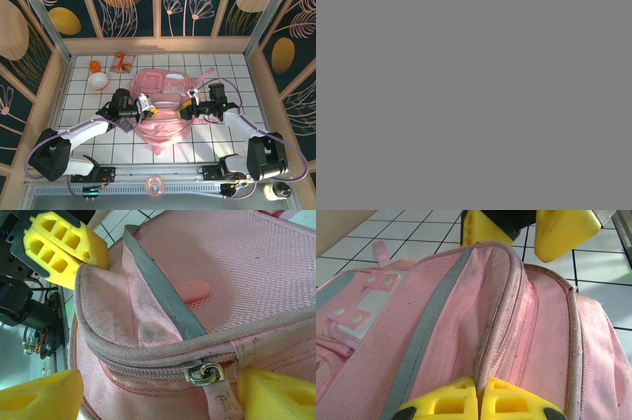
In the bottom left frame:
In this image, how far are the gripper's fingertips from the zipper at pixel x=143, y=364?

about 14 millimetres

